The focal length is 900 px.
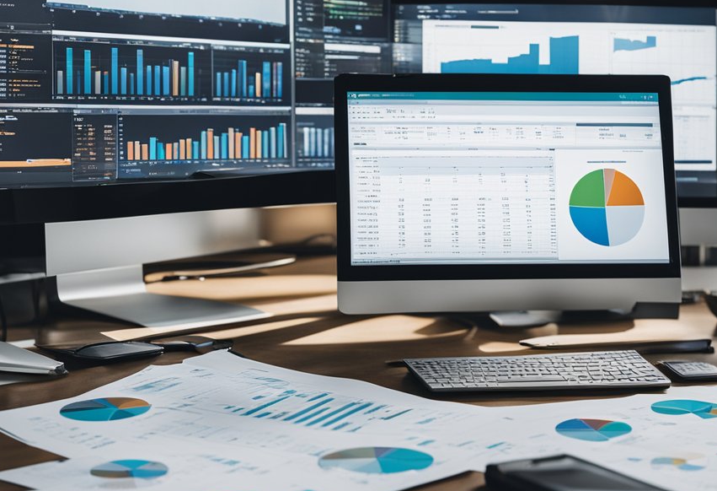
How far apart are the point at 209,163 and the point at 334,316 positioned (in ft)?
0.94

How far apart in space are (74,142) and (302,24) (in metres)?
0.40

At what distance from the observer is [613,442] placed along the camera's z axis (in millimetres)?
747

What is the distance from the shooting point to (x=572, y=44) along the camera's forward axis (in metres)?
1.31

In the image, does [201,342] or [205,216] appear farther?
[205,216]

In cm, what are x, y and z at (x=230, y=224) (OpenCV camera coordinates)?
(-19, -3, 134)

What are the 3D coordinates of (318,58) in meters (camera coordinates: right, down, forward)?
(-0.06, -0.29, 1.38)

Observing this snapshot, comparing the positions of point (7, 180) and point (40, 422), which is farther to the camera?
point (7, 180)

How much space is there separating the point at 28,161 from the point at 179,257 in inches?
10.2

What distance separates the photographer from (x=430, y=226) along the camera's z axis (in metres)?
1.14

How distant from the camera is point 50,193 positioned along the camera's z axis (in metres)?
1.11

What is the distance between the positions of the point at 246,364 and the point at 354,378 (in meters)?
0.13

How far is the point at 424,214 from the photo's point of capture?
114 cm

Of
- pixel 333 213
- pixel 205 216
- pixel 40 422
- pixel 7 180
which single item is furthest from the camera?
pixel 333 213

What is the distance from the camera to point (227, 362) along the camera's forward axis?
1.03m

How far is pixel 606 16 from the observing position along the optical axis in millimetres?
1309

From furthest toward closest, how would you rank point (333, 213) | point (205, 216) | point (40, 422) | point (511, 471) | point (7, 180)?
1. point (333, 213)
2. point (205, 216)
3. point (7, 180)
4. point (40, 422)
5. point (511, 471)

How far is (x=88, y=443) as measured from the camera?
29.3 inches

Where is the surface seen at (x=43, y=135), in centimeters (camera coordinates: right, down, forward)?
(-39, -14, 112)

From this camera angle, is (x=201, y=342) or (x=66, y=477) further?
(x=201, y=342)

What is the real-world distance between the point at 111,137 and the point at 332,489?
2.27 feet

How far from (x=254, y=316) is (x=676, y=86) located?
71 cm

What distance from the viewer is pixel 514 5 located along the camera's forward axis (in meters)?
1.30
